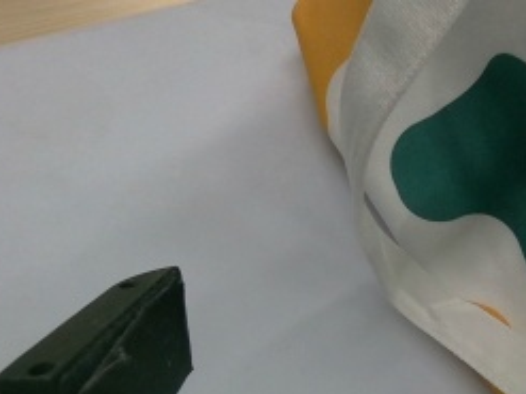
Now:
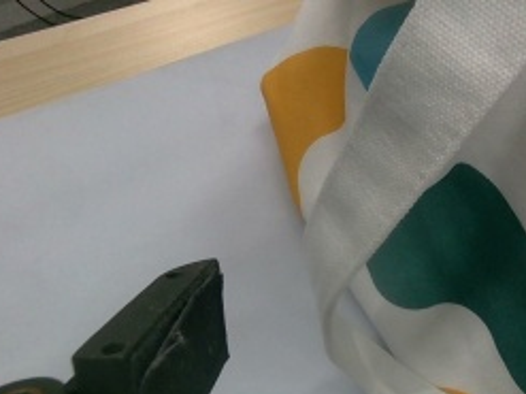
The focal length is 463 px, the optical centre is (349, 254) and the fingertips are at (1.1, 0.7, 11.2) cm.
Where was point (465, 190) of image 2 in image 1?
[499, 86]
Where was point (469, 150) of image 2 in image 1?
[504, 35]
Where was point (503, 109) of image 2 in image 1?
out of view
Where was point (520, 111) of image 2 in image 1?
out of view
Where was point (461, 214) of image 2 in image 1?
[492, 115]
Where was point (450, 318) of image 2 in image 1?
[476, 229]
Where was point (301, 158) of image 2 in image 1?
[329, 81]
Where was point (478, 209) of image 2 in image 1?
[510, 104]
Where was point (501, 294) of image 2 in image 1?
out of view
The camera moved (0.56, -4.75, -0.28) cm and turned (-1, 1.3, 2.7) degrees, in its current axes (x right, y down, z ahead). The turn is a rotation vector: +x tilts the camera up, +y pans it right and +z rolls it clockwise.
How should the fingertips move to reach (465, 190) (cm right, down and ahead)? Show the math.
Same point in image 1: (499, 86)
Lens distortion: small
With the camera's turn undone = (499, 86) rotated by (1, -1.3, -2.7) degrees = (480, 71)
Parallax in y = 71 - 190 = -119 px
Pixels from centre = 71 - 254 = -183 px
Depth = (focal length · move down - pixels from centre · move ahead) / parallax = (463 · (-4.75) - (-183) · (-0.28)) / (-119) = (-2199.25 - 51.24) / (-119) = -2250.49 / (-119) = 18.9 cm
Right of the camera = (x - centre x) · depth / focal length = (465 - 349) · 18.9 / 463 = 4.7 cm
Down from the camera = (y - centre y) · depth / focal length = (190 - 254) · 18.9 / 463 = -2.6 cm
Offset = (right, down, depth) - fingertips = (4.7, -2.6, 18.9) - (1.1, 0.7, 11.2) = (3.6, -3.3, 7.7) cm
If I closed now, would that point be between the fingertips? no
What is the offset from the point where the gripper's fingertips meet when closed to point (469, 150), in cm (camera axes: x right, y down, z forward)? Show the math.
Same point in image 1: (504, 35)
Lens distortion: small
With the camera's turn undone = (504, 35) rotated by (1, -1.3, -2.7) degrees = (483, 20)
Parallax in y = 20 - 150 = -130 px
Pixels from centre = 20 - 254 = -234 px
Depth = (focal length · move down - pixels from centre · move ahead) / parallax = (463 · (-4.75) - (-234) · (-0.28)) / (-130) = (-2199.25 - 65.52) / (-130) = -2264.77 / (-130) = 17.4 cm
Right of the camera = (x - centre x) · depth / focal length = (469 - 349) · 17.4 / 463 = 4.5 cm
Down from the camera = (y - centre y) · depth / focal length = (150 - 254) · 17.4 / 463 = -3.9 cm
Offset = (right, down, depth) - fingertips = (4.5, -3.9, 17.4) - (1.1, 0.7, 11.2) = (3.4, -4.6, 6.2) cm
If I closed now, would that point be between the fingertips? no
